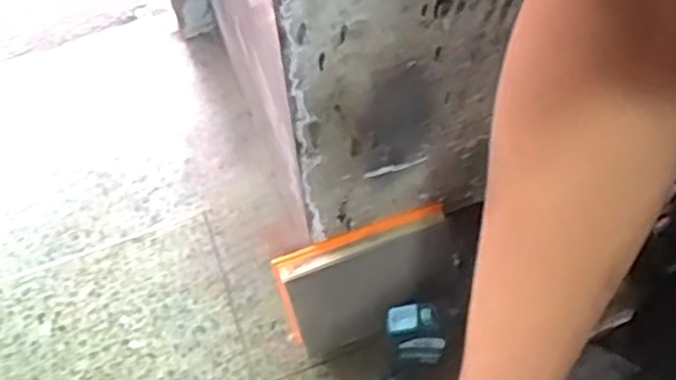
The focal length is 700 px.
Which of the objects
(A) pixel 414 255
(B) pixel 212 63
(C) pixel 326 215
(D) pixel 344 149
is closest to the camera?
(D) pixel 344 149

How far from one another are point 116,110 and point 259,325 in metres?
0.576

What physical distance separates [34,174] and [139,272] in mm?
312

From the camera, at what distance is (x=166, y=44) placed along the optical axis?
1.567 meters

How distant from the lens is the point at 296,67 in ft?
2.498

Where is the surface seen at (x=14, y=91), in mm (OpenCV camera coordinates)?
(-688, -210, 1500)

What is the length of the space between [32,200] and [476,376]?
3.908 feet

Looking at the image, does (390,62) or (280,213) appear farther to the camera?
(280,213)

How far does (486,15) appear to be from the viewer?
80.3 cm

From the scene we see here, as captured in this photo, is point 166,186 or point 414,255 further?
point 166,186

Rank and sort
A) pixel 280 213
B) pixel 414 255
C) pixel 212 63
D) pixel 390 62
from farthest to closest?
pixel 212 63 → pixel 280 213 → pixel 414 255 → pixel 390 62

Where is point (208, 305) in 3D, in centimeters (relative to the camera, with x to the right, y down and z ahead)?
(-23.3, 20.8, 126.7)

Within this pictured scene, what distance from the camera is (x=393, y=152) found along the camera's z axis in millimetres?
982

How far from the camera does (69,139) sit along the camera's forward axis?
4.697 feet

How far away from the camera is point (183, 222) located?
4.402 ft

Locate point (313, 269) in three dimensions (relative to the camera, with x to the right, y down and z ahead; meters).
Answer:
(-0.038, 0.125, 1.106)

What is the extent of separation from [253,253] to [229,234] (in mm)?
61

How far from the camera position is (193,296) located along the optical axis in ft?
4.186

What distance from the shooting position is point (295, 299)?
3.643 feet

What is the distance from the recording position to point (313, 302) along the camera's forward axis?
3.688ft

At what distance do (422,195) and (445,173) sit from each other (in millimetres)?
65

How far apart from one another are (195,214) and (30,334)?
358 mm

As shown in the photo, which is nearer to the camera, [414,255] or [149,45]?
[414,255]
